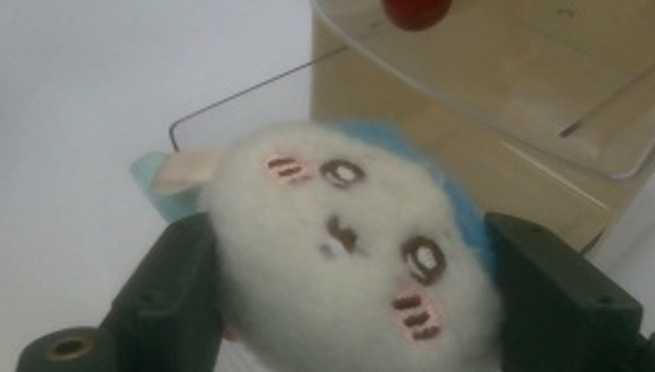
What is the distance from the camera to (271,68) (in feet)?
1.185

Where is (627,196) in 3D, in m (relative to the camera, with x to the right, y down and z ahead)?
(0.075, 0.003, 0.135)

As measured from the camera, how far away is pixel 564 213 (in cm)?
24.8

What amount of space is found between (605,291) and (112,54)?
0.364m

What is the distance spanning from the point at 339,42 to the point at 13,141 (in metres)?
0.207

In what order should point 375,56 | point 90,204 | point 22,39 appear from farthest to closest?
point 22,39, point 90,204, point 375,56

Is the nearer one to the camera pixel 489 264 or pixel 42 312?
pixel 489 264

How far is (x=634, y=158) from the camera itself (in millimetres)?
131

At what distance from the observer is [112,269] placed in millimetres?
236

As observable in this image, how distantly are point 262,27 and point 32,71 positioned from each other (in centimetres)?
16.3

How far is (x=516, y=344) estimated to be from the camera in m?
0.085

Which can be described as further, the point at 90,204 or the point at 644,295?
the point at 90,204

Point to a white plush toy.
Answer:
(351, 271)

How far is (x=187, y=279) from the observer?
73 millimetres

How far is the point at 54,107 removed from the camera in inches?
12.62

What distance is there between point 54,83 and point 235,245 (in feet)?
1.014

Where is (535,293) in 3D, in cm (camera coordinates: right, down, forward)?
(3.1, 1.6, 8.0)

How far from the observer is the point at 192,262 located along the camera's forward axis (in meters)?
0.079
